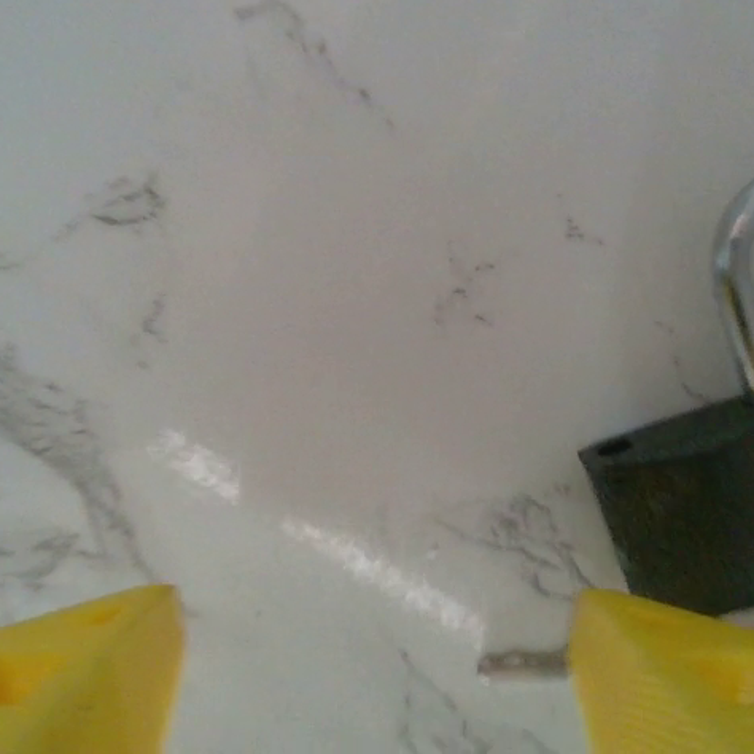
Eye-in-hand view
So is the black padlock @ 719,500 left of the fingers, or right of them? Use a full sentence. To reach the black padlock @ 719,500, the hand has to go right.
